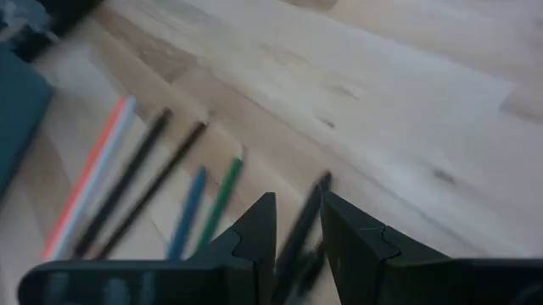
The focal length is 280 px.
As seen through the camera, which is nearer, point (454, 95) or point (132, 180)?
point (454, 95)

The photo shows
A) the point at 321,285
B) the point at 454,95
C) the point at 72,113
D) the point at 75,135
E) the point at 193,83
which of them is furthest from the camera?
the point at 72,113

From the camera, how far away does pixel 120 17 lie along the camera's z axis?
373 millimetres

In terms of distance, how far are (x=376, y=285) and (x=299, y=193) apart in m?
0.118

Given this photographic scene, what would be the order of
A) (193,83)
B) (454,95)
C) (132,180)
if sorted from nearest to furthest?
1. (454,95)
2. (132,180)
3. (193,83)

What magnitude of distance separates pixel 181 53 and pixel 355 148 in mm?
212

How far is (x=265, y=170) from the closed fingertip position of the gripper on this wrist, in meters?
0.087

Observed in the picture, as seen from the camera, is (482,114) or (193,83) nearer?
(482,114)

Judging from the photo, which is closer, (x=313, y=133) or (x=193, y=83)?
(x=313, y=133)

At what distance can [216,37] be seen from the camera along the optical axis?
28.0 cm

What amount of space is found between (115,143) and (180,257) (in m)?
0.141

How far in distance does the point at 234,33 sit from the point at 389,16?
143 mm

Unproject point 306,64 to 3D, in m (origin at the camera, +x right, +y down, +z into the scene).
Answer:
(0.028, -0.072, 0.223)

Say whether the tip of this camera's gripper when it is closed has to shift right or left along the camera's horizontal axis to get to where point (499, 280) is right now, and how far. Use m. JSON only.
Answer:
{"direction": "right", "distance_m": 0.019}

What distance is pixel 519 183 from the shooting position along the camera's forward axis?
14.1cm

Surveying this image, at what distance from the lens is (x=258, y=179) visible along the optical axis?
0.194 meters

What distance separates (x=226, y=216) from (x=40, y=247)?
18.2 cm

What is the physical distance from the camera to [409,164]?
0.163 metres

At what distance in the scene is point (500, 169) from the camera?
0.480 ft

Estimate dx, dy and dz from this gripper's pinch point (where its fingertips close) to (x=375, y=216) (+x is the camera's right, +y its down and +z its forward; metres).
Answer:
(0.049, 0.018, 0.048)

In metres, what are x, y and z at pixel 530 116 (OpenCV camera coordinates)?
(0.144, -0.021, 0.152)

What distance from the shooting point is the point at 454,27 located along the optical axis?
19.2cm

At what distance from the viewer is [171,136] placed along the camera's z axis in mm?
240

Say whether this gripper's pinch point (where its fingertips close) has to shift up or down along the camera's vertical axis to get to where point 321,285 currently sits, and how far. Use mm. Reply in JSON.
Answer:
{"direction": "down", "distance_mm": 54}

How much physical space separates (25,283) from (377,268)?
0.061 m

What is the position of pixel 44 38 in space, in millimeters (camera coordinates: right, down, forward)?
(-343, -173, 411)

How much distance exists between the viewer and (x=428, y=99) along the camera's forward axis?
0.176 m
